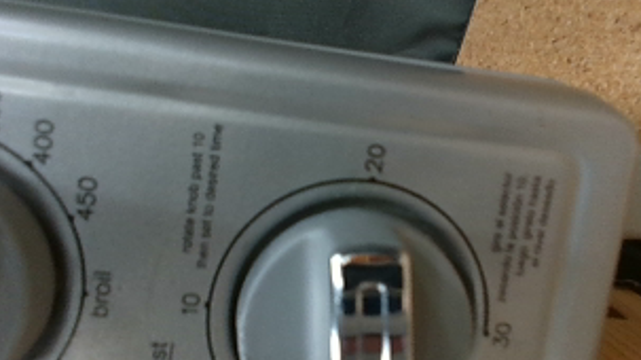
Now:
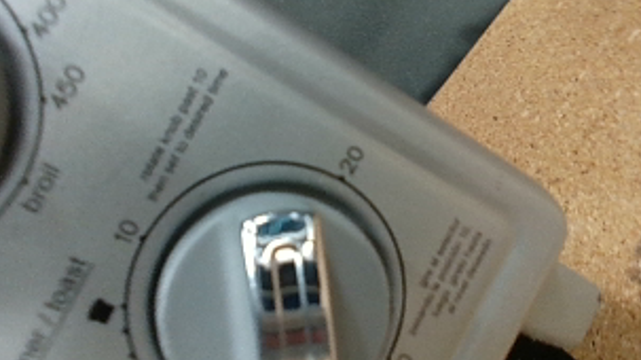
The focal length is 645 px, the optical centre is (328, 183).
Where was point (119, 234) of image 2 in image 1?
[184, 308]
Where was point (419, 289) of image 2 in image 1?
[493, 255]
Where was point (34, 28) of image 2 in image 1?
[36, 158]
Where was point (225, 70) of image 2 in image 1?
[219, 125]
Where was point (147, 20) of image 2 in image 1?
[127, 108]
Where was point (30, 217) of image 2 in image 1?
[102, 321]
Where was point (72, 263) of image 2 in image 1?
[155, 348]
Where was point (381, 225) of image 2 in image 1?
[430, 209]
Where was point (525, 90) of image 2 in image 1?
out of view
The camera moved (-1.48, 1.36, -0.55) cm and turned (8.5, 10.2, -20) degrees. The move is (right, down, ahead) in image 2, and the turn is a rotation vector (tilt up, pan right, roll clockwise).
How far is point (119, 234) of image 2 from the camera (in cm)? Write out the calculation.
Same point in image 1: (184, 308)
Lens distortion: small
With the camera's turn undone = (184, 308) rotated by (-8.5, -10.2, 20) degrees = (-5, 336)
Parallax in x = -5 - 119 = -124 px
Pixels from centre = -5 - 328 = -333 px
Depth = (focal length * move right - pixels from centre * move ahead) / parallax = (645 * (-1.48) - (-333) * (-0.55)) / (-124) = (-954.6 - 183.15) / (-124) = -1137.75 / (-124) = 9.2 cm
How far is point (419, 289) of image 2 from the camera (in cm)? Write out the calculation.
Same point in image 1: (493, 255)
Lens distortion: small
With the camera's turn undone = (493, 255) rotated by (-8.5, -10.2, 20) degrees = (329, 383)
Parallax in y = 383 - 289 = 94 px
Pixels from centre = 383 - 183 = 200 px
Depth = (focal length * move down - pixels from centre * move ahead) / parallax = (645 * 1.36 - 200 * (-0.55)) / 94 = (877.2 - (-110)) / 94 = 987.2 / 94 = 10.5 cm
